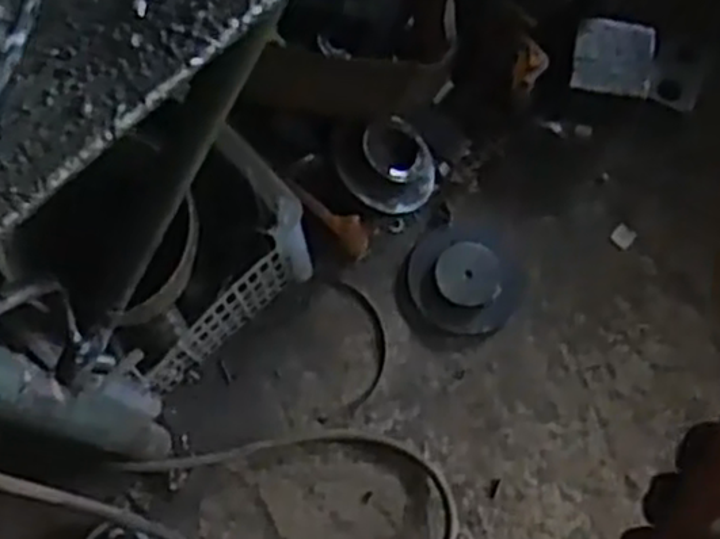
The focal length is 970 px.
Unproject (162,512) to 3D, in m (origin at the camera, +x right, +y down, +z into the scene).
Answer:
(-0.243, 0.299, 1.188)

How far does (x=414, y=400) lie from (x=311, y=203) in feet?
0.96

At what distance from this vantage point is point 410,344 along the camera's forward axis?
1.24 meters

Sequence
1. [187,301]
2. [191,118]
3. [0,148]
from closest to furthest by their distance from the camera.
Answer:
[0,148], [191,118], [187,301]

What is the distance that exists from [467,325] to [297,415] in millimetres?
240

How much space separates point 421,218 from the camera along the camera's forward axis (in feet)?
4.10

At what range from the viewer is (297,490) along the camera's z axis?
1.20m

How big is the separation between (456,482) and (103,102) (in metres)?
0.92

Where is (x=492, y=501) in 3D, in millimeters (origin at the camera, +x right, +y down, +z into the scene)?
(163, 285, 1199)

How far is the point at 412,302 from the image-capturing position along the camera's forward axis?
123.0 cm

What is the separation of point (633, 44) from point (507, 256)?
299 mm

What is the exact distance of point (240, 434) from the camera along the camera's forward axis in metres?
1.21

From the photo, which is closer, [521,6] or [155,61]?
[155,61]

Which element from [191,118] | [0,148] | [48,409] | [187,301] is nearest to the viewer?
[0,148]

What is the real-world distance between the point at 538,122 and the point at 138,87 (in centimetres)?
91.4

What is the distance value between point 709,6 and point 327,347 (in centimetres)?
75.1

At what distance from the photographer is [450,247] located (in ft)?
4.05

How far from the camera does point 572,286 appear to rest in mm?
1254

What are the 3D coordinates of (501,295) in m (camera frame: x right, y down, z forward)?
(0.178, 0.033, 1.234)

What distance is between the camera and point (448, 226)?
124.7cm

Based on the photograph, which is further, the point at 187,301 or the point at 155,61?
the point at 187,301

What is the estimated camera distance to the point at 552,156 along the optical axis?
1.24 meters

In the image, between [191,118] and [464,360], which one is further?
[464,360]
